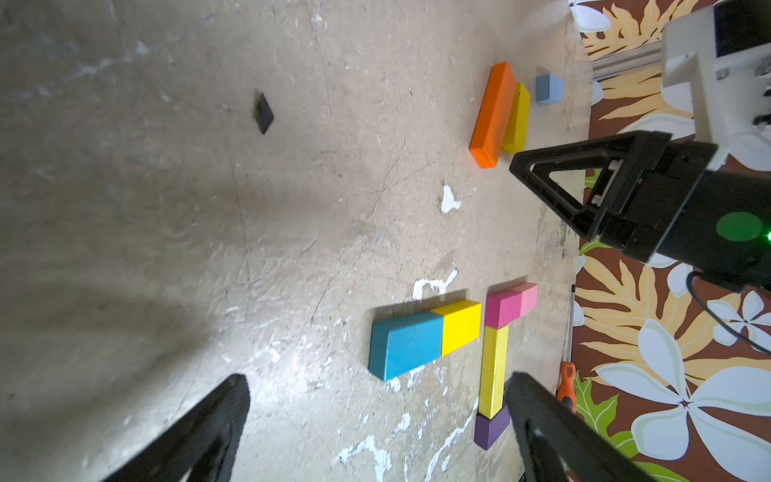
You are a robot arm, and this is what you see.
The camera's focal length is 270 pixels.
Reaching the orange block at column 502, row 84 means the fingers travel eleven centimetres right, nine centimetres up and twenty-one centimetres forward.
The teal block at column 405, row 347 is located eight centimetres from the end effector's fingertips.
